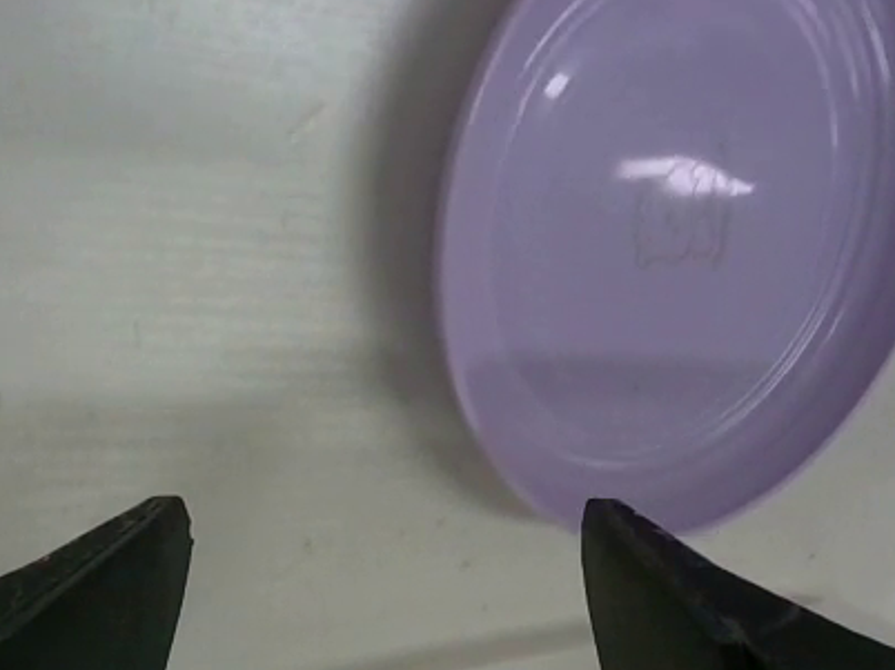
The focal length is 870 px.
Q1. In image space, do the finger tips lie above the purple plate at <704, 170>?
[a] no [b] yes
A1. a

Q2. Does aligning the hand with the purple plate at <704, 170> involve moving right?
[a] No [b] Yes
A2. b

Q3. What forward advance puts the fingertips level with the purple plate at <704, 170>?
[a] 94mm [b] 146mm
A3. b

